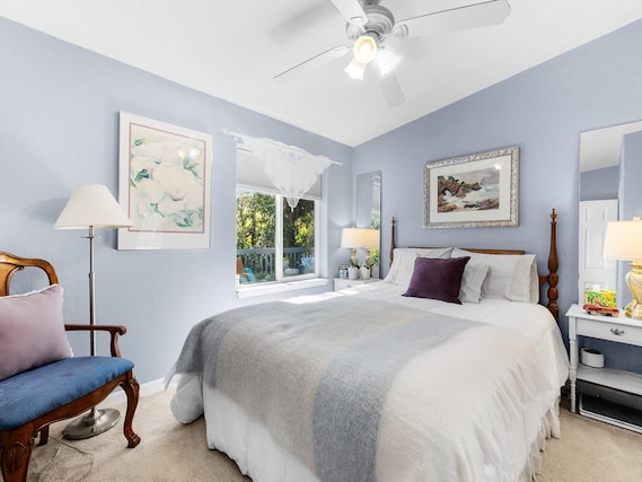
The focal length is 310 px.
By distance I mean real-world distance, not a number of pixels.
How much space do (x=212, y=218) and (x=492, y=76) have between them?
294cm

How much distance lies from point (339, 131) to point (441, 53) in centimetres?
160

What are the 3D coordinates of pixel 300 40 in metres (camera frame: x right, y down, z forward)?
(-0.15, -1.47, 2.28)

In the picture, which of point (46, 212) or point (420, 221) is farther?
point (420, 221)

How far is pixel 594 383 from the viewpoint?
7.23 feet

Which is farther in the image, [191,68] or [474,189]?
[474,189]

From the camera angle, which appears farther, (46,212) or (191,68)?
(191,68)

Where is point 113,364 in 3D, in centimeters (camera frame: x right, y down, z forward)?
(-116, 69, 175)

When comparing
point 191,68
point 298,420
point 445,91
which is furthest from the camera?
point 445,91

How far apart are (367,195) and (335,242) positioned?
0.76 m

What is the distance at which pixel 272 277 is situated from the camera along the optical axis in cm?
368

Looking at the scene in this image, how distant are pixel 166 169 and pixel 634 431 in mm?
3834

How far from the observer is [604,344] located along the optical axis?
2424 mm

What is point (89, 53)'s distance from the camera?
2246 millimetres

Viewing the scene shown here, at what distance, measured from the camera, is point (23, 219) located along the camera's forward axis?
79.5 inches

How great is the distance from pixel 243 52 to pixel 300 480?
8.87 feet

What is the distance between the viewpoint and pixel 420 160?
3.61 meters

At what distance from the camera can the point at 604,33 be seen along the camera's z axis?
2404 mm

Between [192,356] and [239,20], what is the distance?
2.20m

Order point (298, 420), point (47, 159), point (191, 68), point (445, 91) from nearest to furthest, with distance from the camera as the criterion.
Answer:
point (298, 420) < point (47, 159) < point (191, 68) < point (445, 91)

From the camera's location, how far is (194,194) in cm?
281

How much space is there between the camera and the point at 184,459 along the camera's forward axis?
1.74 meters

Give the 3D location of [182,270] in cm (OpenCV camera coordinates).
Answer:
(-122, 26, 276)
